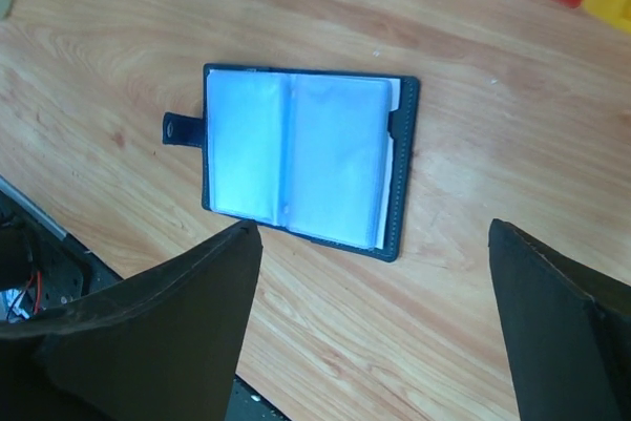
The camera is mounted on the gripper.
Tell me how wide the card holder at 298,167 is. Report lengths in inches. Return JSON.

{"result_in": 3.9}

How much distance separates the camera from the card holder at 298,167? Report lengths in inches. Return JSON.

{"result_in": 10.8}

